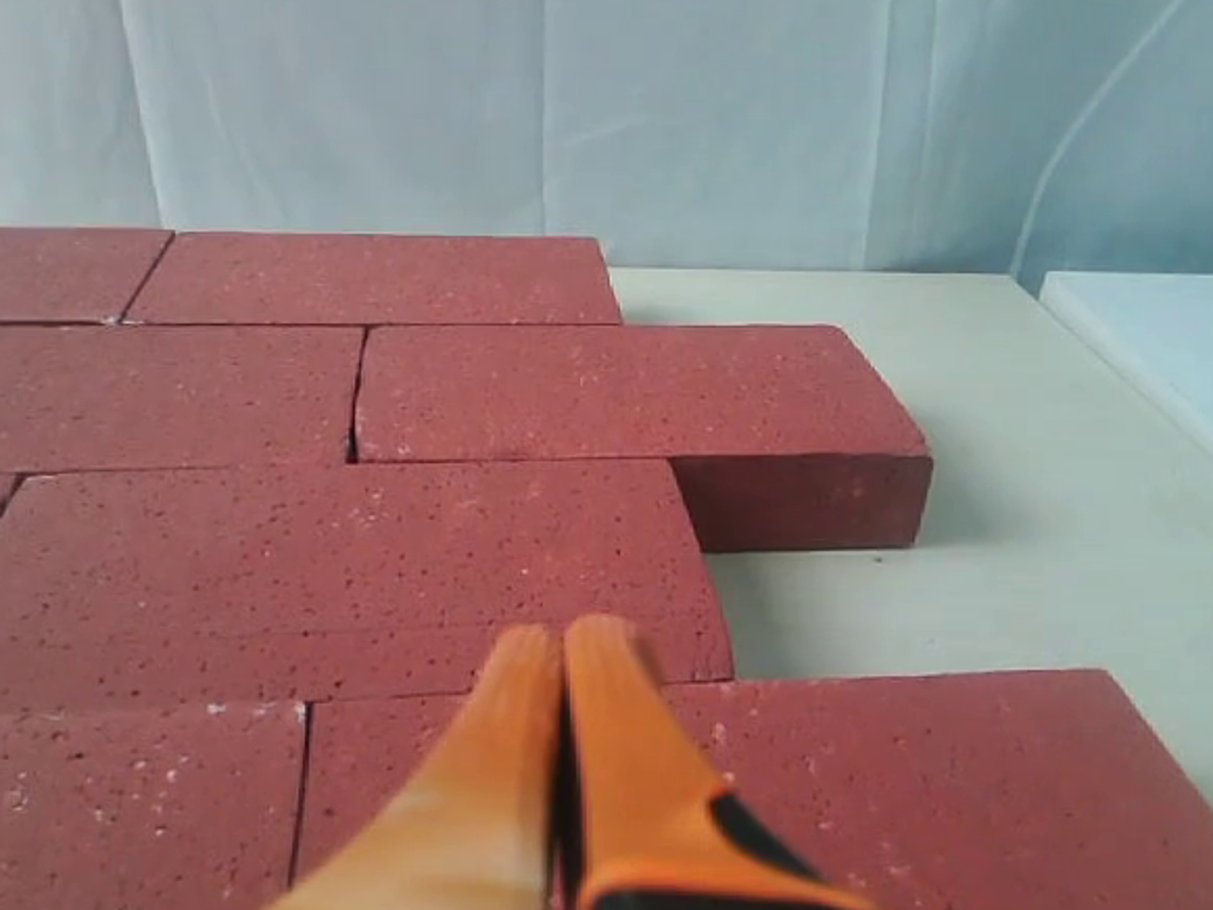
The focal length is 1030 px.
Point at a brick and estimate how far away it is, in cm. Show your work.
Pixel: (796, 453)
Edges: (358, 438), (921, 438)
Size in pixels = 921 - 358 = 563 px
True size: about 23.1 cm
Distance from the camera = focal length * true size / size in pixels = 1030 * 23.1 / 563 = 42.3 cm
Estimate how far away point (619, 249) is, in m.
0.713
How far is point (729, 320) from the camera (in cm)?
63.9
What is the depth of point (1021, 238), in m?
0.722
